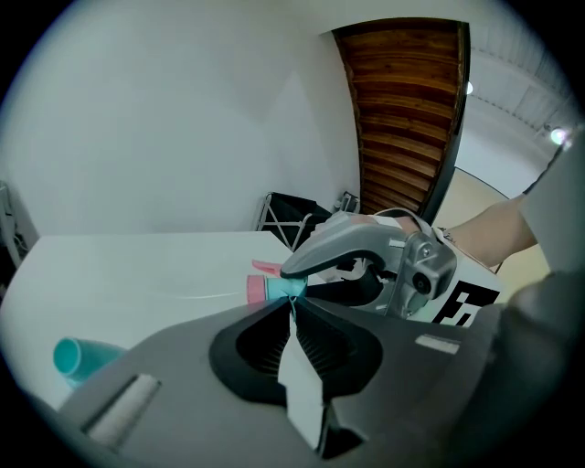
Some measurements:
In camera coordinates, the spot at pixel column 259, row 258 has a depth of 40.9 centimeters.
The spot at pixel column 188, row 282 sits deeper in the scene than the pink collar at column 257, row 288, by 12.4 centimeters.
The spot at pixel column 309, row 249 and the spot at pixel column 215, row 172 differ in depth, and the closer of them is the spot at pixel column 309, row 249.
